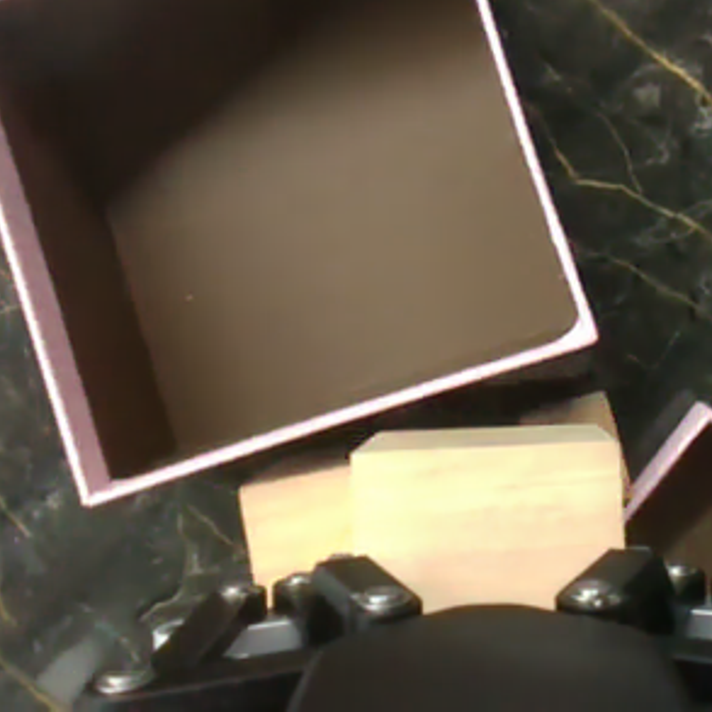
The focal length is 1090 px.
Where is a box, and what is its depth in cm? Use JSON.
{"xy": [287, 249], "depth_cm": 36.1}
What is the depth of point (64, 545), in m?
0.37
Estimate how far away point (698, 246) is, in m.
0.36
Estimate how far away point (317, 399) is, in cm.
36.1
